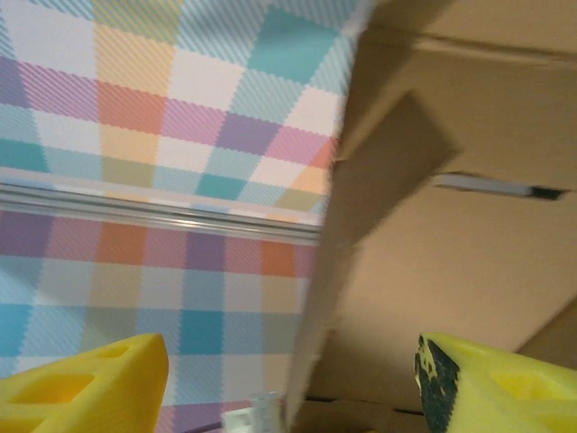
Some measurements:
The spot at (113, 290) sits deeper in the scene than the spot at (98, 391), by 24.6 inches.
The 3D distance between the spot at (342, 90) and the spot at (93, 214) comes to 21.9 inches.
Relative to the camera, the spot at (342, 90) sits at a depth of 19.5 inches.
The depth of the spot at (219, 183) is 27.7 inches.
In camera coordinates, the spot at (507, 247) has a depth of 7.2 inches.
